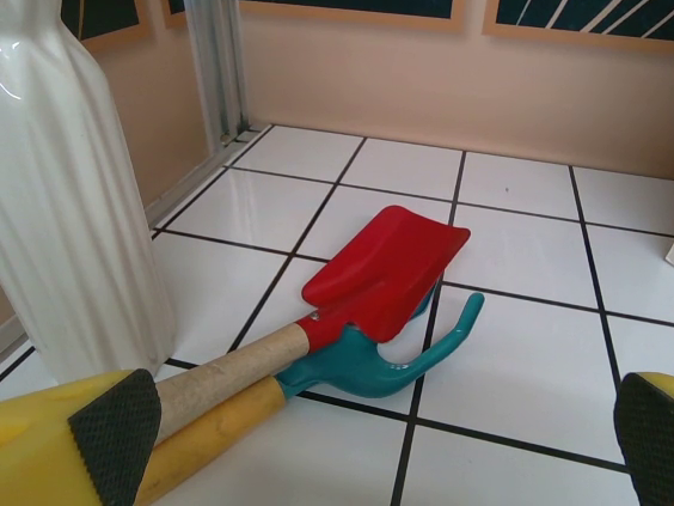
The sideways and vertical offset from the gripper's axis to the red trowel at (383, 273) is 0.001 m left and 0.072 m down.
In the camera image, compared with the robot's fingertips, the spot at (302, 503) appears lower.
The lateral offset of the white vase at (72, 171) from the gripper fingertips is 0.108 m left.
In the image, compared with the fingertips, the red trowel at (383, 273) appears higher.
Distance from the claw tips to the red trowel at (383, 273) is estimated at 0.172 m.
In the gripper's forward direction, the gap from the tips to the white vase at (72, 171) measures 0.083 m.
